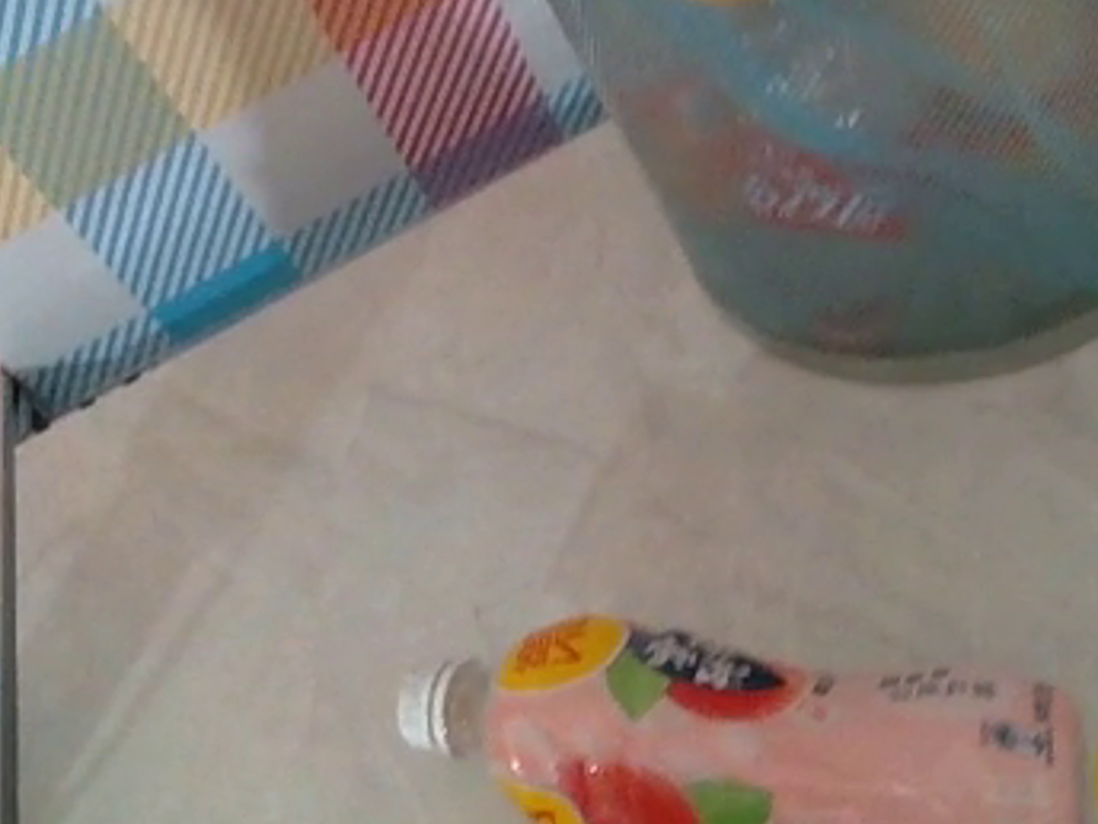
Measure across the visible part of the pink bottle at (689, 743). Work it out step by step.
Real size ≈ 20.3 cm
Opposite edges: (404, 692), (1080, 813)
Size in the image = √((1080 − 404)² + (813 − 692)²) = 687 px
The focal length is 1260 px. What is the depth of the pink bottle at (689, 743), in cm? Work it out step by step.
Depth = focal length × real size / size in the image = 1260 × 20.3 / 687 = 37.2 cm
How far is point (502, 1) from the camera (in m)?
0.670
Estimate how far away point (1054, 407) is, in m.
0.448
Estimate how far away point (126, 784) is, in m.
0.504
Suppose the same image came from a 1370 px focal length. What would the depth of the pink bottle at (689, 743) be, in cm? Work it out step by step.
Depth = focal length × real size / size in the image = 1370 × 20.3 / 687 = 40.5 cm
